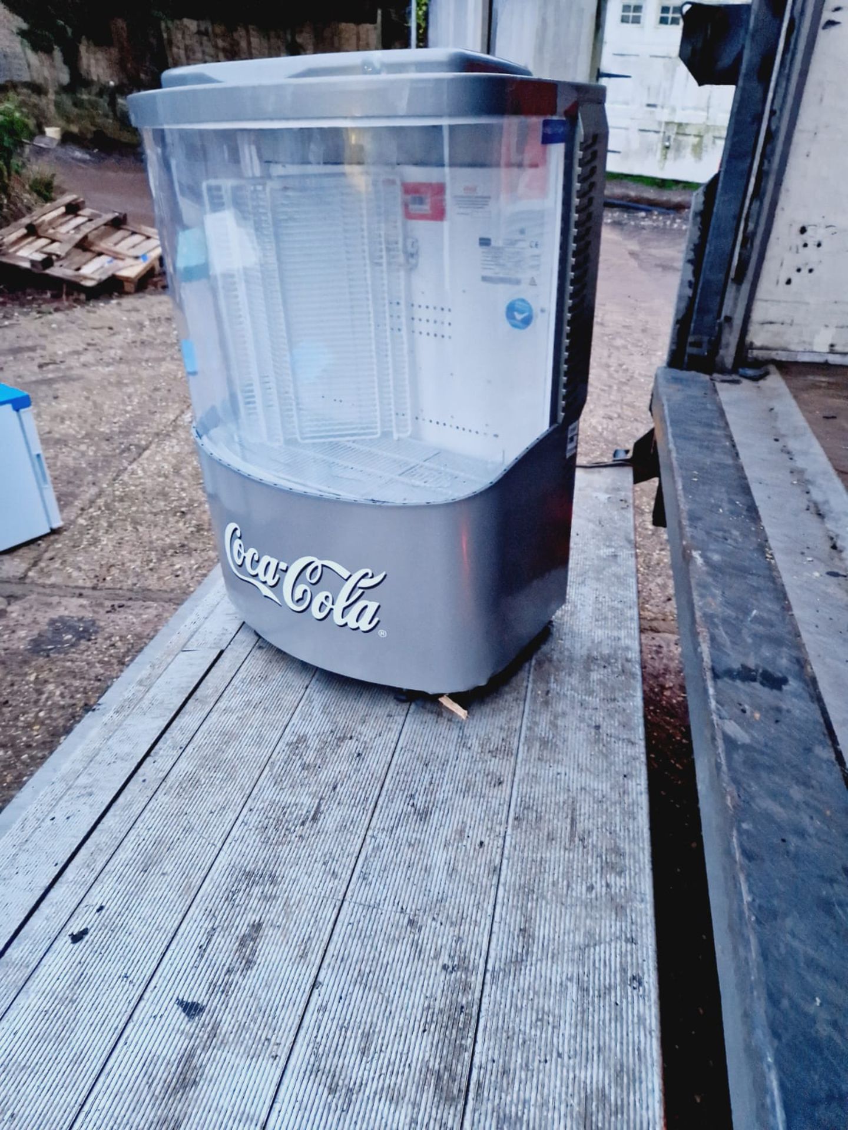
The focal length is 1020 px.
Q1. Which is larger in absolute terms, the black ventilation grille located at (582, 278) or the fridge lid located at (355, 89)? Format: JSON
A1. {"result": "fridge lid"}

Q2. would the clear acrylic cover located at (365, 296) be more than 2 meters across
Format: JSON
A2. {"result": false}

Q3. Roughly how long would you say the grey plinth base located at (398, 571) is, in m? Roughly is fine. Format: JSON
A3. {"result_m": 0.6}

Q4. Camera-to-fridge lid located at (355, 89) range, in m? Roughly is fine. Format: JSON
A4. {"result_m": 1.3}

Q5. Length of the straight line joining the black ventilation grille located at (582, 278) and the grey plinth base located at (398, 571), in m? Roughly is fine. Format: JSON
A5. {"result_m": 0.5}

